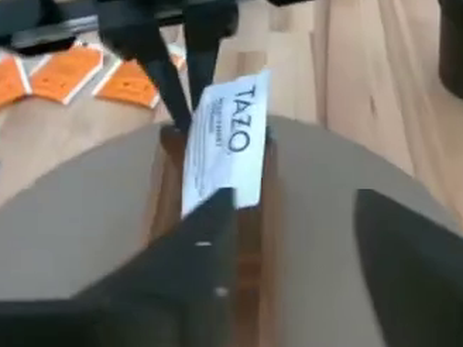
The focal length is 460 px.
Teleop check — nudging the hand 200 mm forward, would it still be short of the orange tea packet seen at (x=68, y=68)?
yep
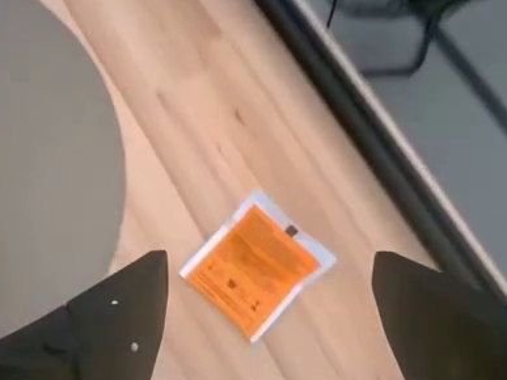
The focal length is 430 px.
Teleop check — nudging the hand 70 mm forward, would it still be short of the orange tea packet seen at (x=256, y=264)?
yep
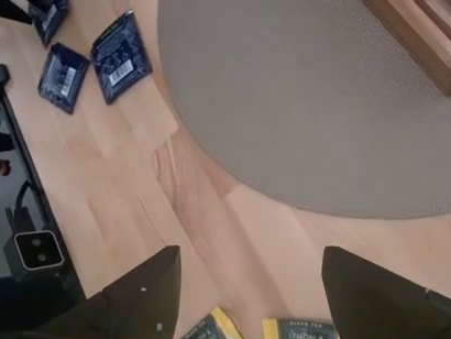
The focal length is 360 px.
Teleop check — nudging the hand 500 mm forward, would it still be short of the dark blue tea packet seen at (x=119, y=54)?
nope
